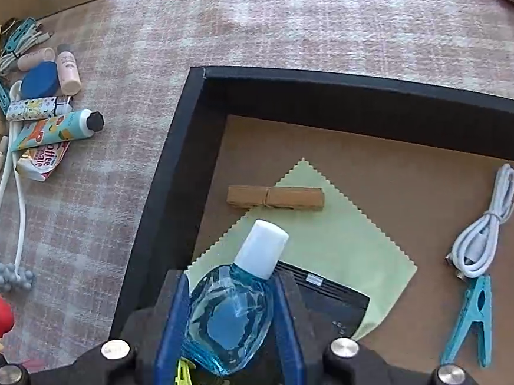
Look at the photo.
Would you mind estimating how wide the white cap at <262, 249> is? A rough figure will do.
13mm.

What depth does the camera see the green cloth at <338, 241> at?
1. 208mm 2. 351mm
1

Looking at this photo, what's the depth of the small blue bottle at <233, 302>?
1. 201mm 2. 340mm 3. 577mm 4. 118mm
4

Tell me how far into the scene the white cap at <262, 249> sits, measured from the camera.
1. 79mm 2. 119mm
2

